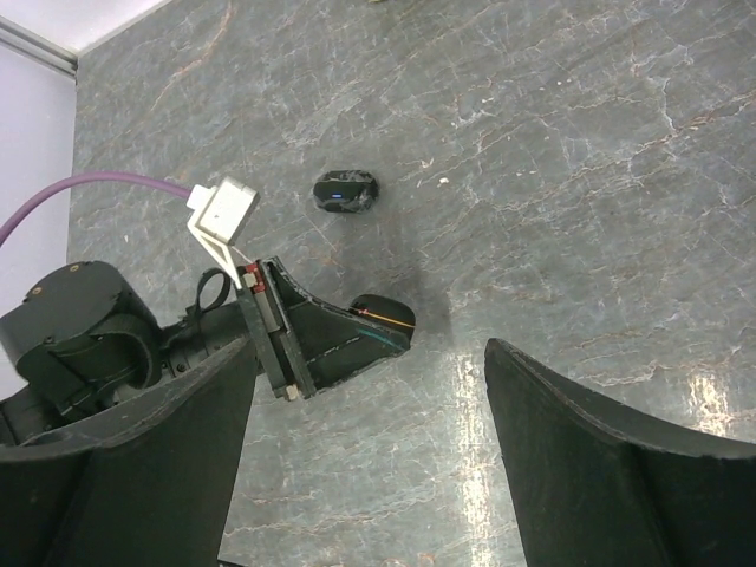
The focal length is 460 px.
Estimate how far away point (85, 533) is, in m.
0.06
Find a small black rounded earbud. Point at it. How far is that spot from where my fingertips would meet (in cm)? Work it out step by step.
Where the fingertips would meet: pixel (369, 349), depth: about 14.9 cm
Small black rounded earbud: pixel (345, 190), depth: about 42.2 cm
Ahead = object depth - fingertip depth = 42.2 - 14.9 = 27.3 cm
Right of the fingertips: about -2.6 cm
Down from the fingertips: about -10.6 cm
Total distance = sqrt(ahead^2 + right^2 + down^2) = sqrt(27.3^2 + (-2.6)^2 + (-10.6)^2) = 29.4 cm
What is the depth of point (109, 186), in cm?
65.7
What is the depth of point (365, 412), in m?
0.41
